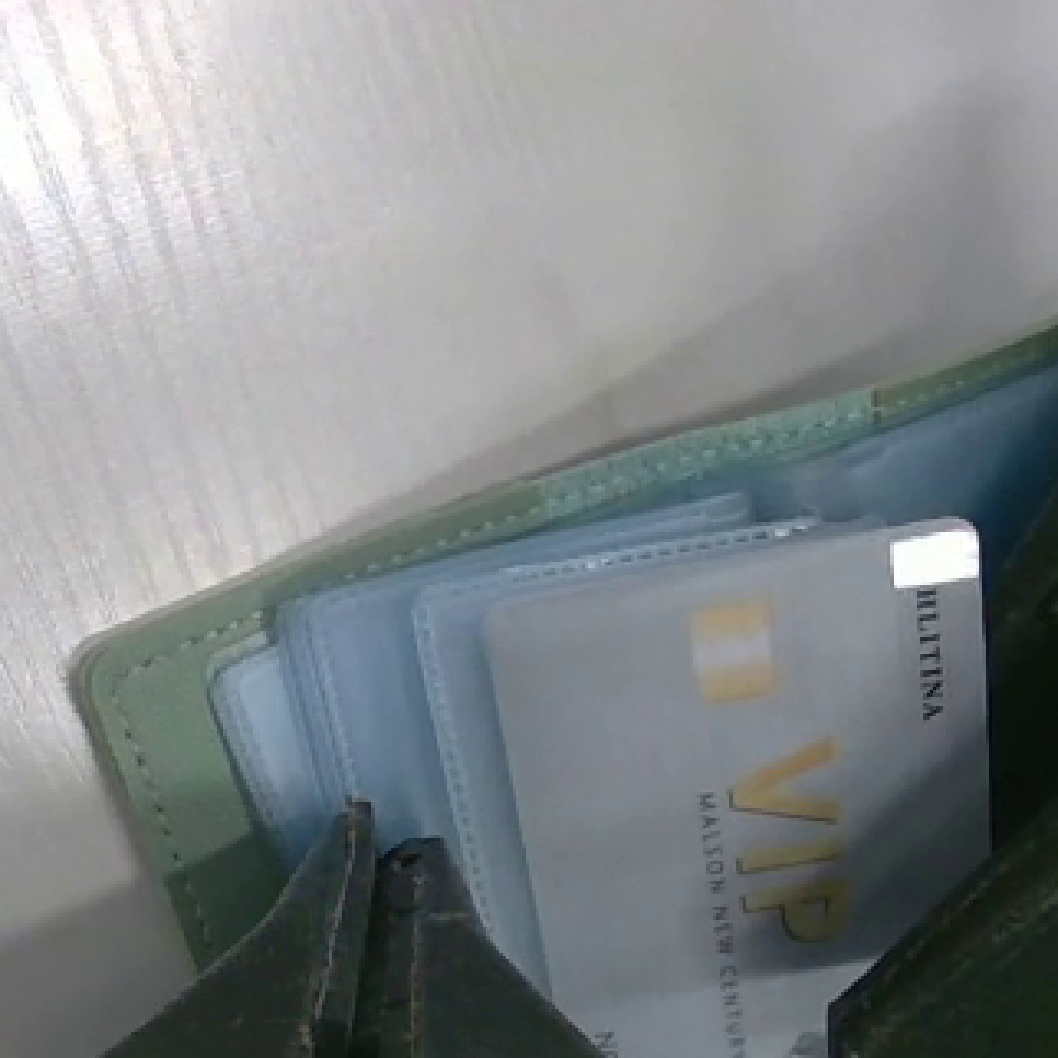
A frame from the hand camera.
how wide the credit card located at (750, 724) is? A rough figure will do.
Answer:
5 cm
